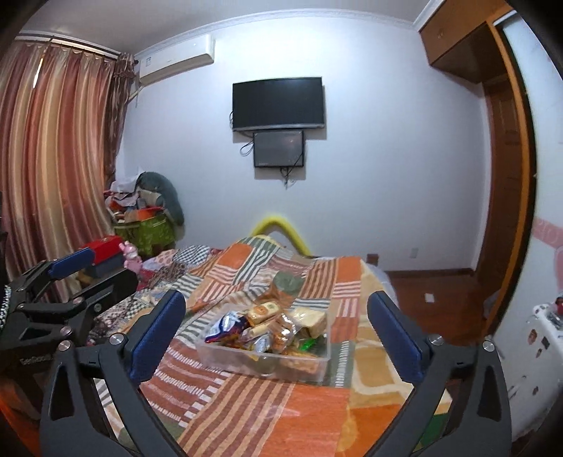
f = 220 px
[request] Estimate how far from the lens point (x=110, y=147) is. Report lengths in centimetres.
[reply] 158.9 centimetres
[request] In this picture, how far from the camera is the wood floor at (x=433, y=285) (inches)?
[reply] 61.1 inches
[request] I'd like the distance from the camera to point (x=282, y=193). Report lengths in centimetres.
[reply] 173.0 centimetres
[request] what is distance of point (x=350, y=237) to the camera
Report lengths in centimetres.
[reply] 174.2 centimetres
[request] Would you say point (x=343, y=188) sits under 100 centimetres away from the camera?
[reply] no
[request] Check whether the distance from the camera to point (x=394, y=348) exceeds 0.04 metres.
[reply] yes
